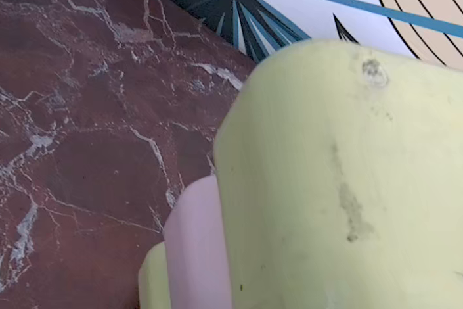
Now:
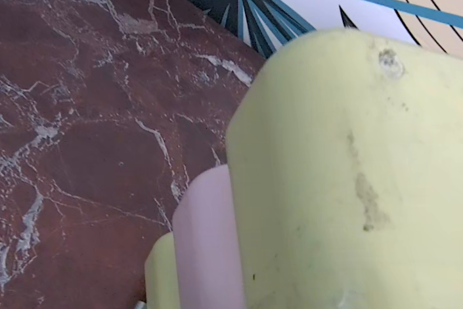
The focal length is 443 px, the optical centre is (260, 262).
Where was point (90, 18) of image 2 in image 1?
[86, 27]
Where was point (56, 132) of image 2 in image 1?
[51, 141]
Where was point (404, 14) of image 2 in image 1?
[397, 22]
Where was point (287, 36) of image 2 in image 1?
[281, 44]
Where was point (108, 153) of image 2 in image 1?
[102, 162]
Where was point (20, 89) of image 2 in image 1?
[15, 98]
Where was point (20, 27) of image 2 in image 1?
[15, 37]
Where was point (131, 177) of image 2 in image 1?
[126, 185]
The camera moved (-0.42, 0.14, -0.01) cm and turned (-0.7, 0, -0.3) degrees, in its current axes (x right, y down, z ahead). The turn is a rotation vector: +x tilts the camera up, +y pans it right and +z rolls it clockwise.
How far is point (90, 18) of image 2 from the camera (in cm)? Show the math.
Match in image 1: (86, 27)
Lens distortion: small, but non-square pixels can throw off triangulation
Estimated depth ≈ 37.1 cm
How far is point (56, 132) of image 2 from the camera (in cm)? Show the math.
Match in image 1: (51, 141)
Lens distortion: small, but non-square pixels can throw off triangulation
Estimated depth ≈ 32.7 cm
